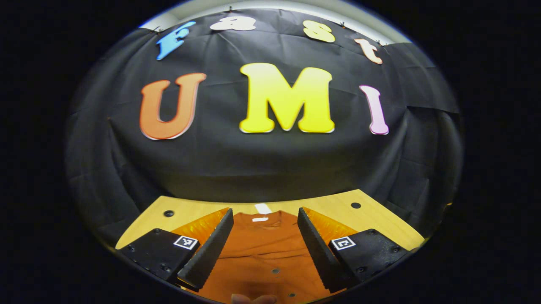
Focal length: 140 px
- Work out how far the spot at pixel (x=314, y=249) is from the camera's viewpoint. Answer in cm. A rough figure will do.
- The depth is 8 cm.
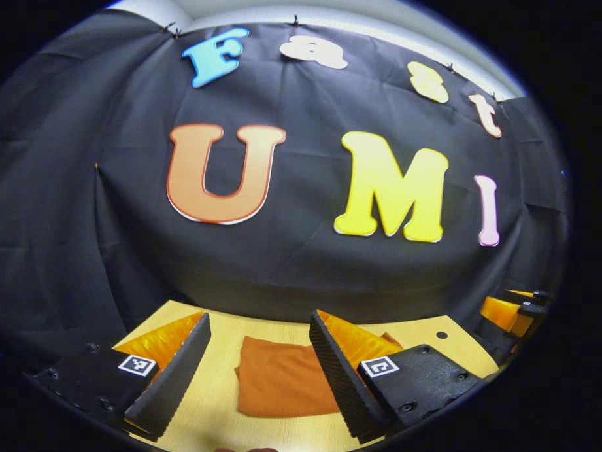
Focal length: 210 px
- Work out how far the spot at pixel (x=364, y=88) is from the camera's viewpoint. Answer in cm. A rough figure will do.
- The depth is 48 cm.
